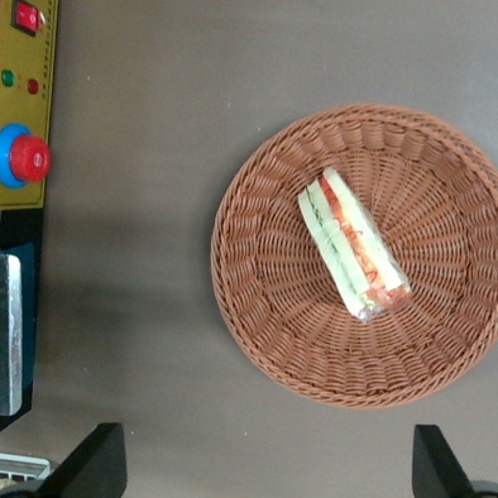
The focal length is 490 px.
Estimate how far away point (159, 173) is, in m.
0.517
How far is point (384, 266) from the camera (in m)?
0.405
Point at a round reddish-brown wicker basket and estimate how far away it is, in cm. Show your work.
Location: (244, 281)
Endpoints: (366, 105), (366, 407)
Apparent size = 407 - 105 = 302 px
Physical size ≈ 29.2 cm
Depth = focal length × physical size / apparent size = 490 × 29.2 / 302 = 47.4 cm
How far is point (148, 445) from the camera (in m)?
0.585
